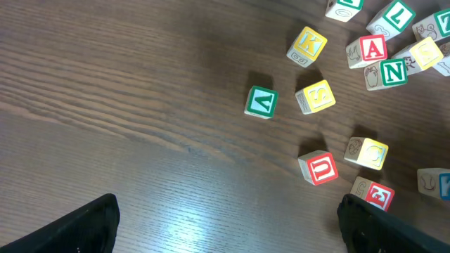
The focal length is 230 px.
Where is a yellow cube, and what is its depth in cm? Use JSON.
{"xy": [366, 151], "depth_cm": 25.8}
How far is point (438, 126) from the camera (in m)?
0.291
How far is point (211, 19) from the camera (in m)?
0.288
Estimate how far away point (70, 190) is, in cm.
28.3
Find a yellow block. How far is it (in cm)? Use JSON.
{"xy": [310, 43], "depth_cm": 25.9}
